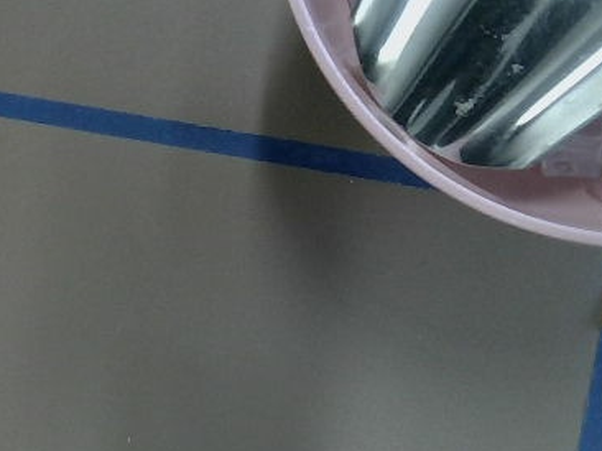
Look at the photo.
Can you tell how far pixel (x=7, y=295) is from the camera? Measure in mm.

Around 309 mm

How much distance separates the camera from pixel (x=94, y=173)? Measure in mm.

Around 307 mm

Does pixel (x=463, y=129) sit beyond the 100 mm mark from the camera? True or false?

True

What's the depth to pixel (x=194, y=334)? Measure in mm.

Around 304 mm

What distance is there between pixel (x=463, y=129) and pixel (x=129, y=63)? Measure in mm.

Around 142 mm

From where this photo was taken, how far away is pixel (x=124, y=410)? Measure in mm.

Around 306 mm

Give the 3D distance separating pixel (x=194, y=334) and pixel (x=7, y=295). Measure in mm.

Around 80 mm

